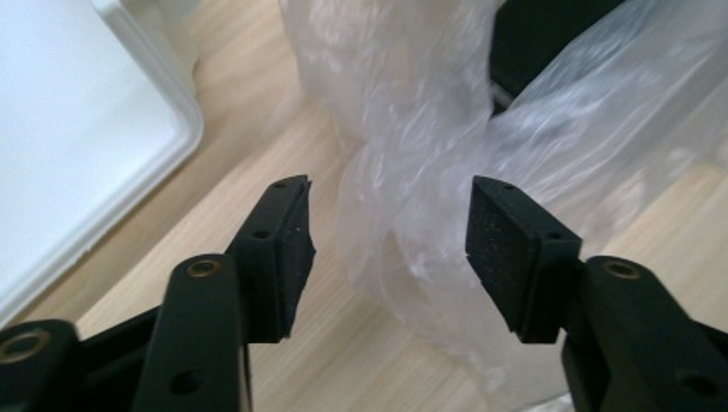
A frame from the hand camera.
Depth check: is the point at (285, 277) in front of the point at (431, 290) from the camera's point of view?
Yep.
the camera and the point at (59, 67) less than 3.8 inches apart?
Nope.
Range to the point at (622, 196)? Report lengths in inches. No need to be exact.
Somewhere near 7 inches.
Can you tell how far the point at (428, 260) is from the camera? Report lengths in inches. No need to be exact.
Looks like 7 inches.
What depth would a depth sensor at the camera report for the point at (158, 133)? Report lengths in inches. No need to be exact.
7 inches.
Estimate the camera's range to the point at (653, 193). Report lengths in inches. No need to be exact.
Maybe 7 inches.
